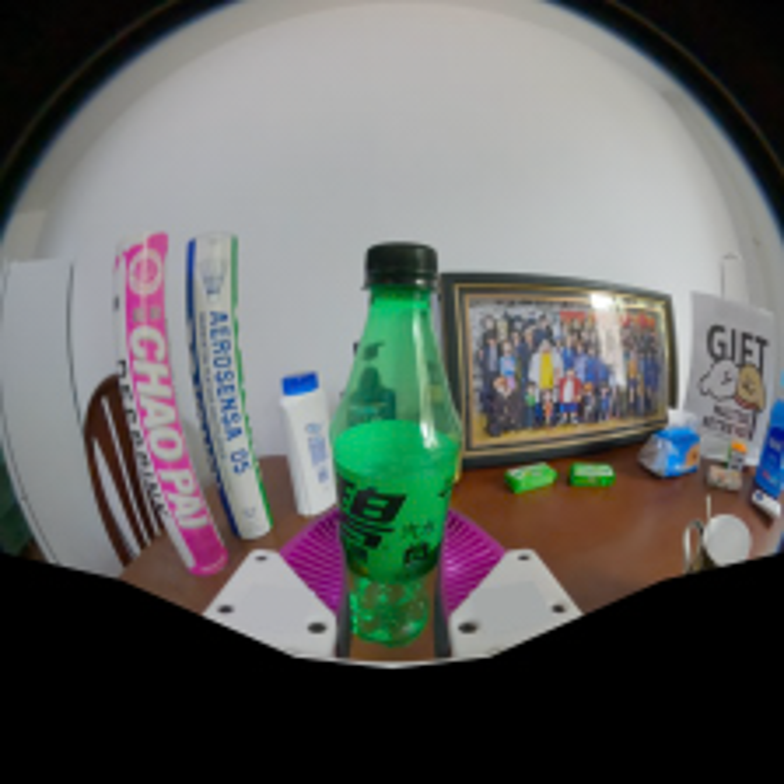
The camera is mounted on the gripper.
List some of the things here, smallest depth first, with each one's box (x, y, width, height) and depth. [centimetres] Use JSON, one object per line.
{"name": "pink shuttlecock tube", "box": [116, 234, 112, 340], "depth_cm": 24.1}
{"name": "white bottle", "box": [280, 371, 56, 143], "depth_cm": 39.6}
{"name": "green candy packet", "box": [570, 462, 46, 24], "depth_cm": 42.4}
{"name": "green candy packet", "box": [504, 462, 52, 32], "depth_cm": 44.7}
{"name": "framed group photo", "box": [441, 273, 235, 196], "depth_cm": 52.5}

